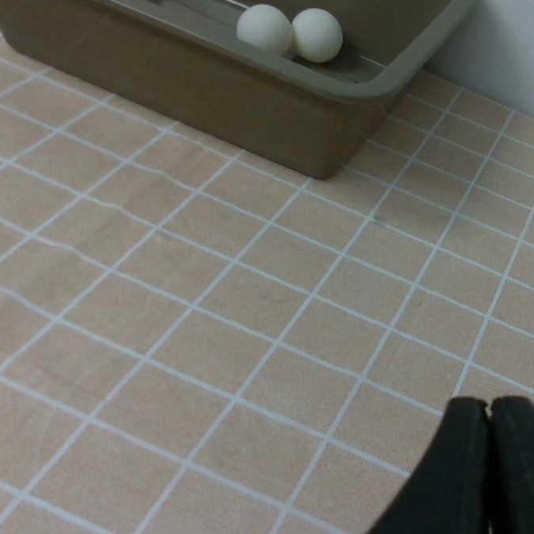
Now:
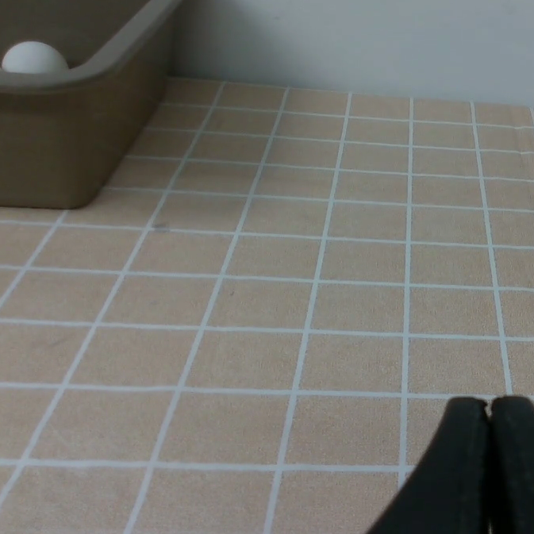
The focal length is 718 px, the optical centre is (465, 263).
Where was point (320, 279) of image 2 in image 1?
[491, 316]
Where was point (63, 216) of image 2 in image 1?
[307, 182]
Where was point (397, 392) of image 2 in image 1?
hidden
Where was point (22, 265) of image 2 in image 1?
[268, 219]
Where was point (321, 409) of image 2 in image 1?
hidden
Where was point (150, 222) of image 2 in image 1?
[372, 212]
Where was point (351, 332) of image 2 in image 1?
[504, 377]
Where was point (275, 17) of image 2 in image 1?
[527, 47]
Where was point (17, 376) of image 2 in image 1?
[246, 320]
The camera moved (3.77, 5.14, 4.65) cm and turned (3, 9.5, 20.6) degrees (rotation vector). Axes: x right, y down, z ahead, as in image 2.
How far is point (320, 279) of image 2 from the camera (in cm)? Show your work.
Match in image 1: (491, 316)
Lens distortion: small
Without the rotation = (491, 316) rotated by (-3, -9.5, -20.6) degrees = (398, 362)
Parallax in y = 362 - 279 = 83 px
Pixels from centre = 362 - 263 = 99 px
Depth = (focal length * move down - pixels from centre * move ahead) / parallax = (718 * 5.14 - 99 * 4.65) / 83 = (3690.52 - 460.35) / 83 = 3230.17 / 83 = 38.9 cm
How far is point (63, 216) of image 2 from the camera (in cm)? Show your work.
Match in image 1: (307, 182)
Lens distortion: small
Without the rotation = (307, 182) rotated by (-3, -9.5, -20.6) degrees = (166, 302)
Parallax in x = 166 - 63 = 103 px
Pixels from centre = 166 - 465 = -299 px
Depth = (focal length * move right - pixels from centre * move ahead) / parallax = (718 * 3.77 - (-299) * 4.65) / 103 = (2706.86 - (-1390.35)) / 103 = 4097.21 / 103 = 39.8 cm
